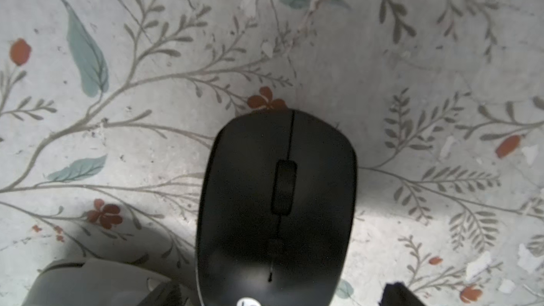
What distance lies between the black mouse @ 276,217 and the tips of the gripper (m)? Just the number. 0.029
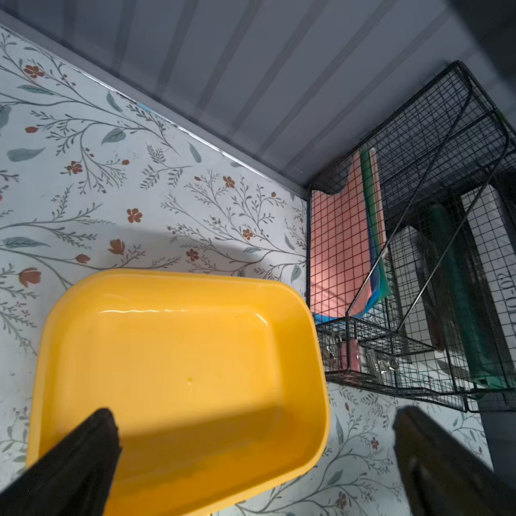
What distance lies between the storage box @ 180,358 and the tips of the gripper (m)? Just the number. 0.203
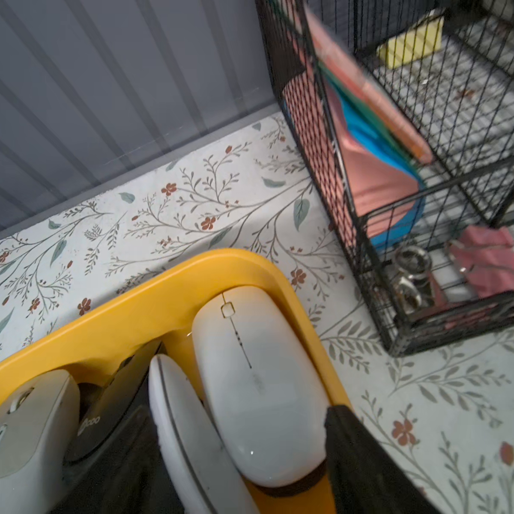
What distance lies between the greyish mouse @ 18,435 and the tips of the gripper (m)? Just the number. 0.157
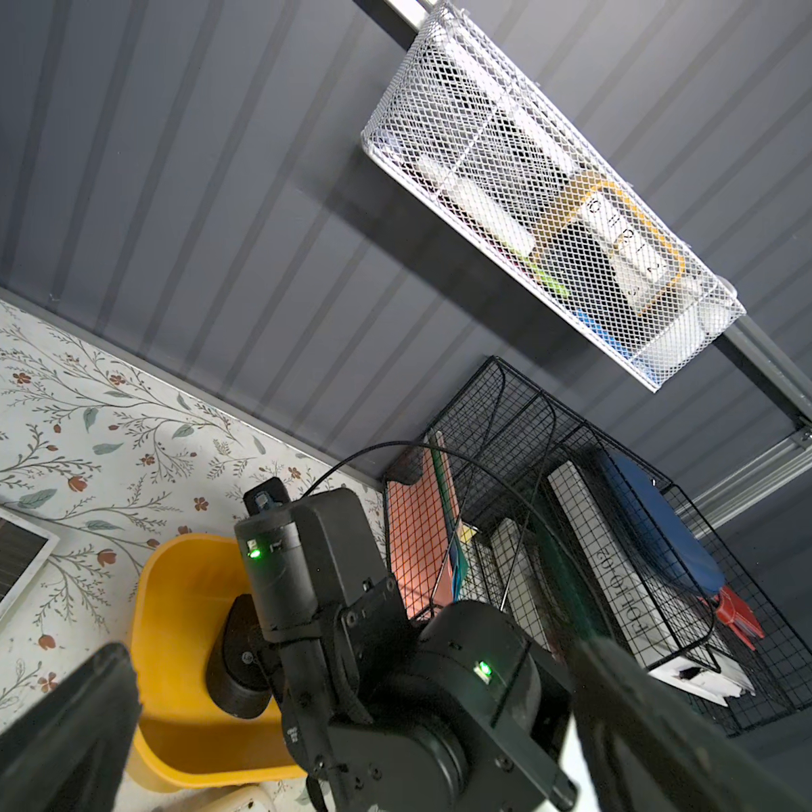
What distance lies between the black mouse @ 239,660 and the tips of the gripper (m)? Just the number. 0.313
